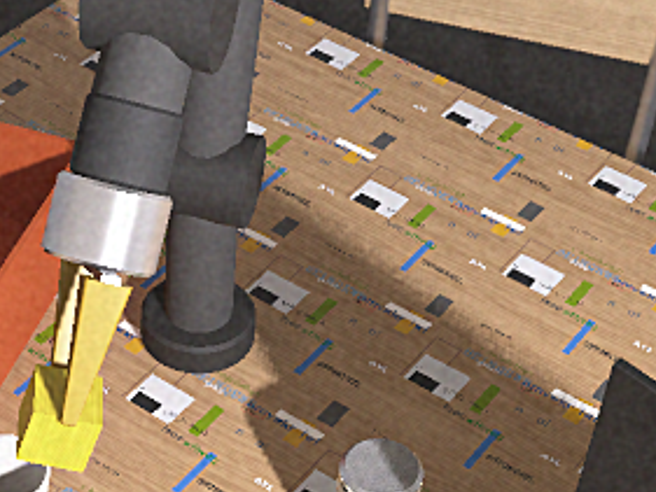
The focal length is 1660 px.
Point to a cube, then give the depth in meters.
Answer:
(47, 425), 1.092 meters

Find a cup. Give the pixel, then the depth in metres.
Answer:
[8, 486], 1.362 metres

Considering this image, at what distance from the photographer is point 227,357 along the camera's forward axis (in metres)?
1.520

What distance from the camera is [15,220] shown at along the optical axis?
1659 millimetres

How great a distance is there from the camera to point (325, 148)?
70.62 inches

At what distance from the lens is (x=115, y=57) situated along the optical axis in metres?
1.086

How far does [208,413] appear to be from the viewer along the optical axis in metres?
1.490

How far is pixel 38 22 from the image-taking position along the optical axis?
1926 millimetres
